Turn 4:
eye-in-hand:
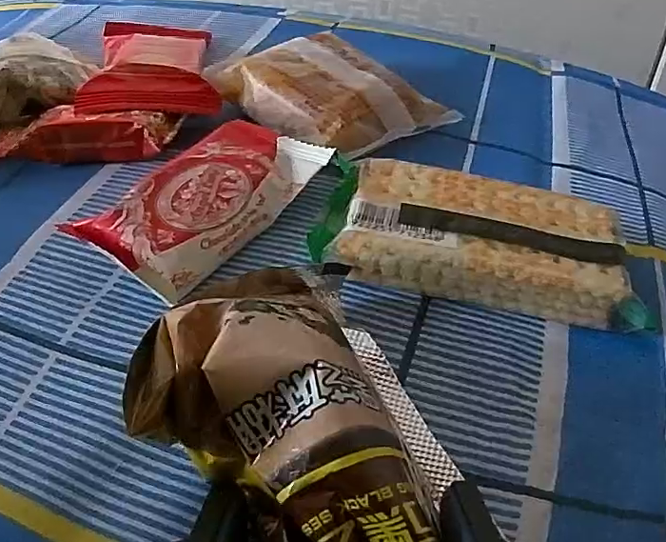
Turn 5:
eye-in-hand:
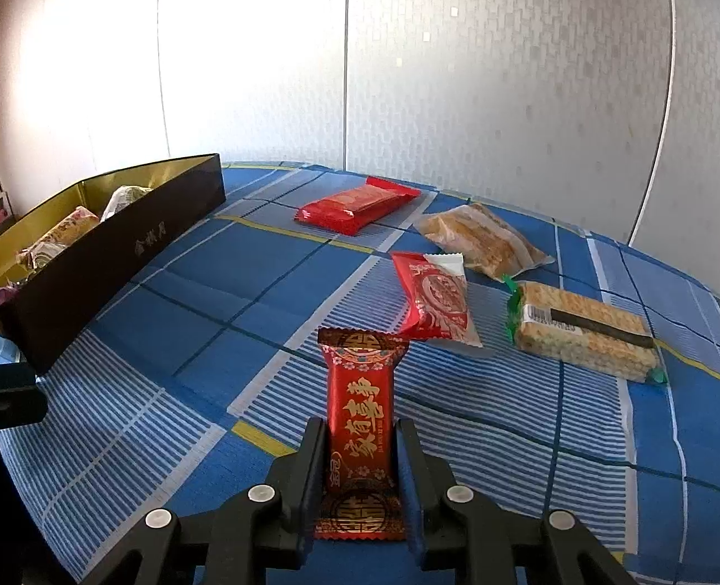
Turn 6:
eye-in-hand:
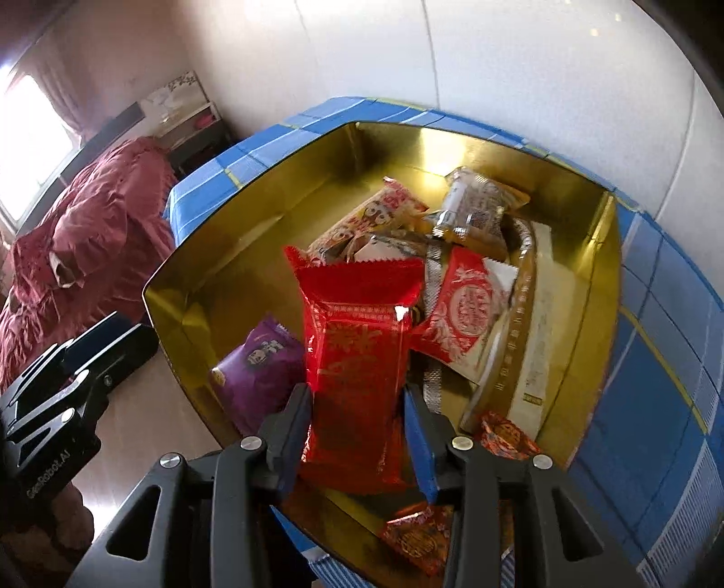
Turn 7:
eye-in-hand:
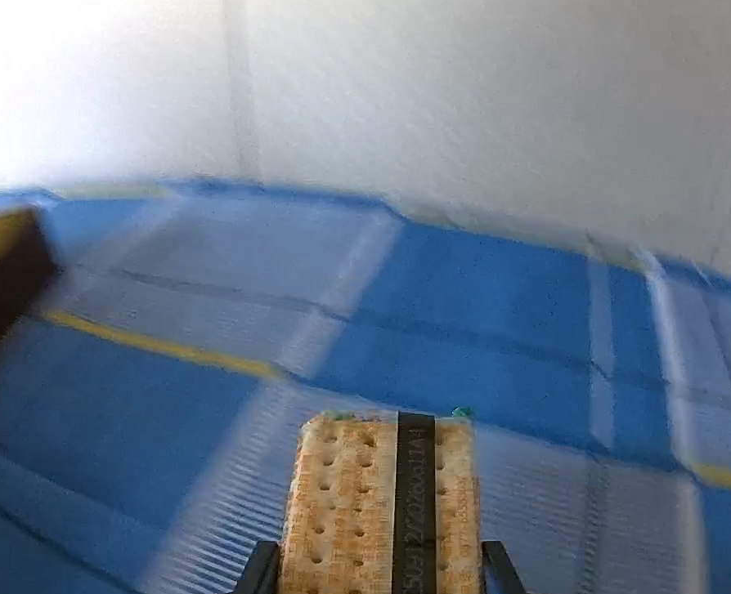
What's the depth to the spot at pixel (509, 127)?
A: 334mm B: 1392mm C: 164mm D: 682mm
A
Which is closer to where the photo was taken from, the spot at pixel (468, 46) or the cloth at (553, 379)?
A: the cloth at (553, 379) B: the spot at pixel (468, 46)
A
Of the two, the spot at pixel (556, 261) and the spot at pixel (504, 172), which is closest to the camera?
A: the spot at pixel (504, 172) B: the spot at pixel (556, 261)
B
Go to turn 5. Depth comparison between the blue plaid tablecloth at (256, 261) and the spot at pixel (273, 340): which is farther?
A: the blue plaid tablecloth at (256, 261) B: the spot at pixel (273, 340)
A
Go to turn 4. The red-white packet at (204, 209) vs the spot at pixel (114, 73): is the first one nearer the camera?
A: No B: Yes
B
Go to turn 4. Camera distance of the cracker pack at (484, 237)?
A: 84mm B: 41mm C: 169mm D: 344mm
C
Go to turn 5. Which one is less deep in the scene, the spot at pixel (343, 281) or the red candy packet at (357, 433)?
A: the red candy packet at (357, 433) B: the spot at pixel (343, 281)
A
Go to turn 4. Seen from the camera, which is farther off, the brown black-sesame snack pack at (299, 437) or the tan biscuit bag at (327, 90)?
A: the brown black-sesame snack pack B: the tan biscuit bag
B
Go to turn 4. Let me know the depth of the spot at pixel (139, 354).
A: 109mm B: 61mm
A
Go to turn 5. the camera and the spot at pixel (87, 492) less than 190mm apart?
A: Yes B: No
A
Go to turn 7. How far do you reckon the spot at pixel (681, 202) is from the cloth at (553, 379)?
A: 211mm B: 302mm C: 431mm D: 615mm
A
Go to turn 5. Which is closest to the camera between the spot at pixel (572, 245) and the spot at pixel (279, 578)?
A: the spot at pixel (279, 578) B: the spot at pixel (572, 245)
A
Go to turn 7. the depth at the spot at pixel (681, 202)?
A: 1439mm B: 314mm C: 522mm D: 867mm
B
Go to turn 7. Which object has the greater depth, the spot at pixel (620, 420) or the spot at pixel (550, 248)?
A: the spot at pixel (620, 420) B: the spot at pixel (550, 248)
B
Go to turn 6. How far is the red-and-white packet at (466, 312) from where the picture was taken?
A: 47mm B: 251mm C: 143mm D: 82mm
C
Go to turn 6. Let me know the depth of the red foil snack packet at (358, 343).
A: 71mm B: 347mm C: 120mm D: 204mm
C
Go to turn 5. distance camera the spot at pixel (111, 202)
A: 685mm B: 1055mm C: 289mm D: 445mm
C
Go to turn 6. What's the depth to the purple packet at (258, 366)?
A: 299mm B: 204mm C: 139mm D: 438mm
C
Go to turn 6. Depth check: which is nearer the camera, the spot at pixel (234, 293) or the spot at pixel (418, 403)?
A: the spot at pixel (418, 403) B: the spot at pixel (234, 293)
A
